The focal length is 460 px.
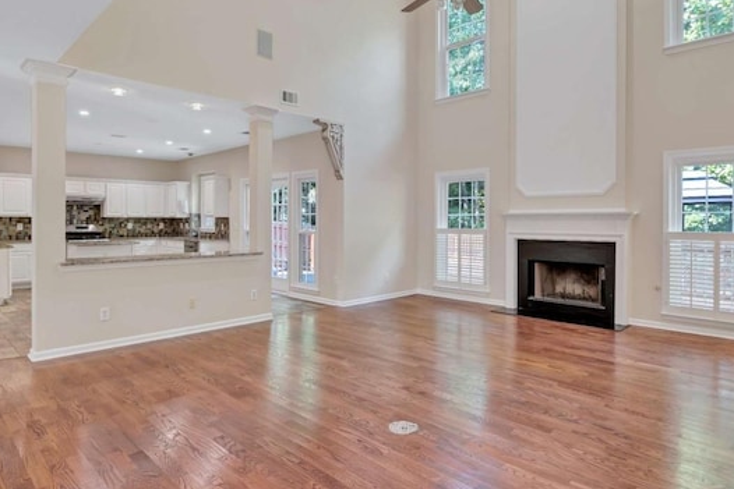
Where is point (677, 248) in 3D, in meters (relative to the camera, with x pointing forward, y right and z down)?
(5.34, 3.51, 0.04)

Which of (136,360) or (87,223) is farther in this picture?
(87,223)

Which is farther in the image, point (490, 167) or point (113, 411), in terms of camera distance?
point (490, 167)

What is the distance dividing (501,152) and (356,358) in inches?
160

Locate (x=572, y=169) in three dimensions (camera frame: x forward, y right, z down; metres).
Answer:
(6.09, 2.68, -0.99)

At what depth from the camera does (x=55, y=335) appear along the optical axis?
4.21m

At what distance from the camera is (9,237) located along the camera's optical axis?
834cm

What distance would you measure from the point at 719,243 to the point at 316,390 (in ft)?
15.0

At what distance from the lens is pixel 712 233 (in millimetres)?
5104

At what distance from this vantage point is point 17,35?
3.28 metres

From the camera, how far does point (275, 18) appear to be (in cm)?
557

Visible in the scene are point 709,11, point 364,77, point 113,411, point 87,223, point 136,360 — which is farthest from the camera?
point 87,223

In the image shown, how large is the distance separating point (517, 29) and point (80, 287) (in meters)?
6.33

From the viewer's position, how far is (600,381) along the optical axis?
3.74 metres

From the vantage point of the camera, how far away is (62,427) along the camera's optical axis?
2817 mm

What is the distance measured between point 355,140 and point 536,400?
457 cm

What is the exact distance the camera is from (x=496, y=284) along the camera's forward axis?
275 inches

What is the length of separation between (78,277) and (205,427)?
2.40 m

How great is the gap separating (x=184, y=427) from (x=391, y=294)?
193 inches

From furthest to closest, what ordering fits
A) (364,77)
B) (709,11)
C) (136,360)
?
(364,77) → (709,11) → (136,360)

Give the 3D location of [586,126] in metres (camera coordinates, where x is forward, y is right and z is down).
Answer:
(5.94, 2.79, -1.52)

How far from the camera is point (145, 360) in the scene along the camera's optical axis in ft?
13.8

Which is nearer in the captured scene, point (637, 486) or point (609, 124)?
point (637, 486)
